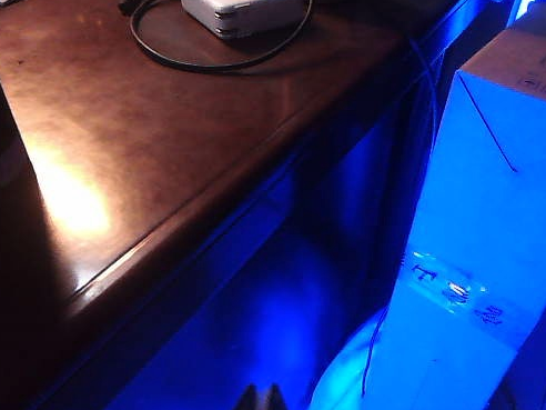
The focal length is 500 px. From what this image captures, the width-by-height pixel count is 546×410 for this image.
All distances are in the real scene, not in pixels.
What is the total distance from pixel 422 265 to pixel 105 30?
32.7cm

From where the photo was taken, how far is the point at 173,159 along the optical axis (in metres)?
0.296

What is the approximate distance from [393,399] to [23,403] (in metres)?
0.468

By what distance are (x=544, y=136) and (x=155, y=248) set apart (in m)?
0.237

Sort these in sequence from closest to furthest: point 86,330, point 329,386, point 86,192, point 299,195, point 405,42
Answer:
1. point 86,330
2. point 86,192
3. point 299,195
4. point 405,42
5. point 329,386

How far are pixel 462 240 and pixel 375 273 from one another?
657mm

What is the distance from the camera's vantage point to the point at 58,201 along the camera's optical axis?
0.269 m

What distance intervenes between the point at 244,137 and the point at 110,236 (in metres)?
0.103

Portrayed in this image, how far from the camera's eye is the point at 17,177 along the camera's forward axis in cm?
26.5

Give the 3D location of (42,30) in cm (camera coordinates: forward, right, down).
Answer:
(41.9, -18.4, -14.0)

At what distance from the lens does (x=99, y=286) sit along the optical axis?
22.9 cm

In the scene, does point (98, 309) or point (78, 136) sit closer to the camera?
point (98, 309)

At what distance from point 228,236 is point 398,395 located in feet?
1.265

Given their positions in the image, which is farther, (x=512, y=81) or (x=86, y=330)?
(x=512, y=81)

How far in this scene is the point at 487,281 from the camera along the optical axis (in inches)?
15.30

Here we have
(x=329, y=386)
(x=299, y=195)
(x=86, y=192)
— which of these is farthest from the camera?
(x=329, y=386)

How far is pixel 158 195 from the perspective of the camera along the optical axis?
0.273 meters

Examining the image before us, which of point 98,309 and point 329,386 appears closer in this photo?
point 98,309

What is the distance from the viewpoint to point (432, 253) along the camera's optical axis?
16.19 inches

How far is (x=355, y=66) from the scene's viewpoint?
38.1cm

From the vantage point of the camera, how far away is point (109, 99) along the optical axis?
1.124 ft

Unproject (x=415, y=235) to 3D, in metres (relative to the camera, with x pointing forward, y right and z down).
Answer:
(0.412, 0.118, 0.025)

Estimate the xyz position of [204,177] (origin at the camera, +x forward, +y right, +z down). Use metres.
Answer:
(0.284, -0.038, -0.015)
